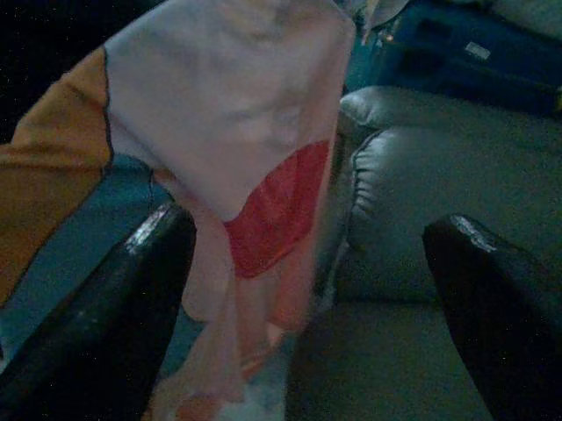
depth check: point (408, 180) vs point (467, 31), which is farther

Point (467, 31)

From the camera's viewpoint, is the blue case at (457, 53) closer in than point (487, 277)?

No

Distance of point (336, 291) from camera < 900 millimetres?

Yes

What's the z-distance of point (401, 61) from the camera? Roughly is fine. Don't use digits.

Six hundred fifty-six millimetres

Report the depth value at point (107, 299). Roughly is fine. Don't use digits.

Sixty-one millimetres

